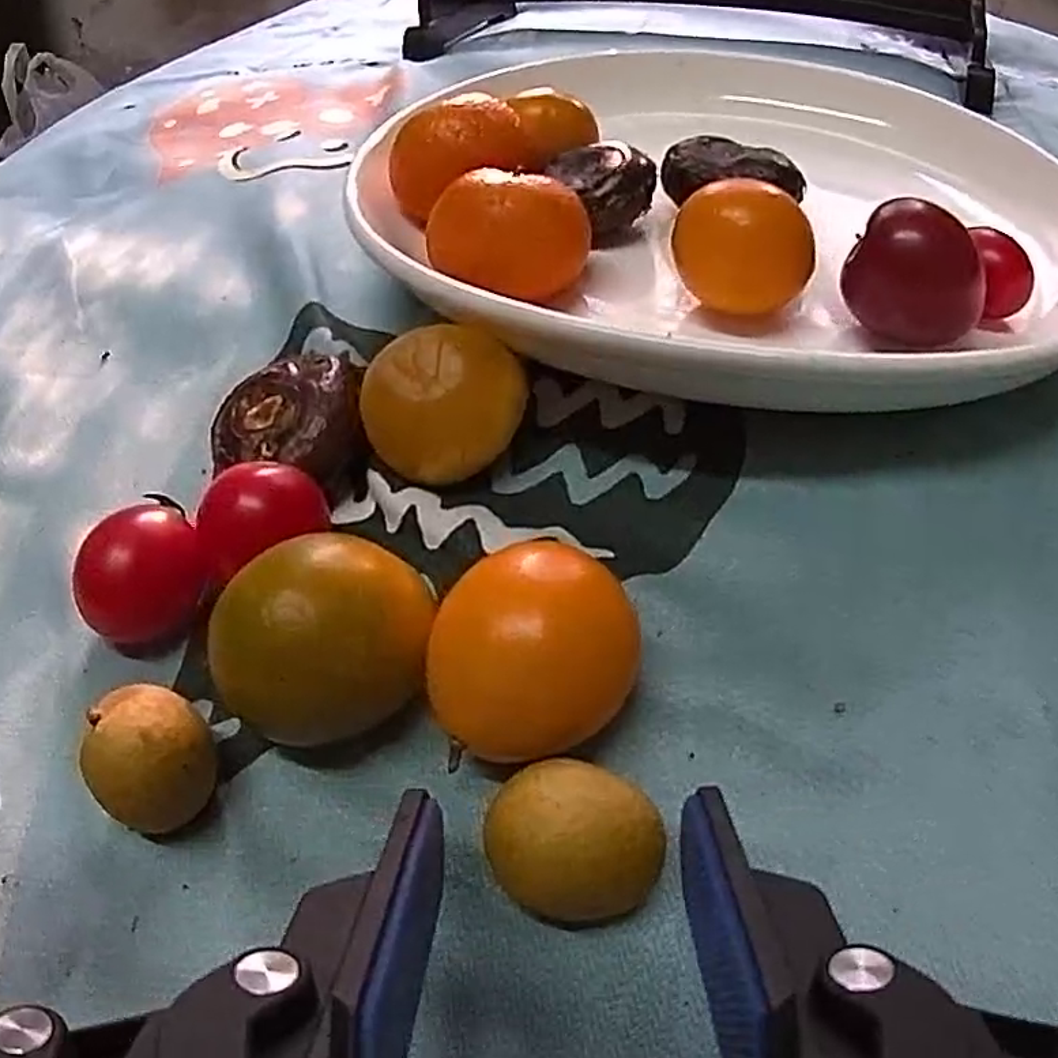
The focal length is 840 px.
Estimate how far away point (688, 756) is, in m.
0.15
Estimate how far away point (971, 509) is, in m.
0.18
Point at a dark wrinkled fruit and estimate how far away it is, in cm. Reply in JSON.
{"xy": [610, 176], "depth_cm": 23.4}
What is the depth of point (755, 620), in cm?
16.4
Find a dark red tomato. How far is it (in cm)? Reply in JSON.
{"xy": [253, 508], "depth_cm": 16.3}
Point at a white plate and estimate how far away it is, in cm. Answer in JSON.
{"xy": [866, 139], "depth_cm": 29.4}
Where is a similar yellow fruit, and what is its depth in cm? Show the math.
Pixel: (572, 834)
Endpoints: (491, 803), (653, 884)
Size in pixels = √((653 − 491)² + (884 − 803)²) = 181 px
True size ≈ 2.8 cm
Depth = focal length × true size ÷ size in pixels = 840 × 2.8 ÷ 181 = 13.0 cm
